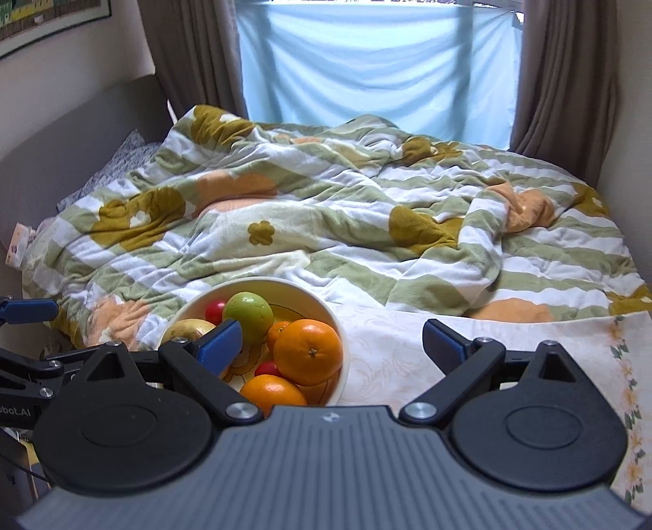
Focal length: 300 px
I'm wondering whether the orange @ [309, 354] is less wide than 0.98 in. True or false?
false
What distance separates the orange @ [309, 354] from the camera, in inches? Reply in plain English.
The z-distance from the camera to the orange @ [309, 354] is 8.8 in.
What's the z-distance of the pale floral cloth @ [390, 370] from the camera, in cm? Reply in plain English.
The distance between the lens and the pale floral cloth @ [390, 370] is 27.4 cm.
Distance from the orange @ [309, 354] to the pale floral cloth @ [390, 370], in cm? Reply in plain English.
Between the pale floral cloth @ [390, 370] and the orange @ [309, 354], the distance is 9.7 cm.
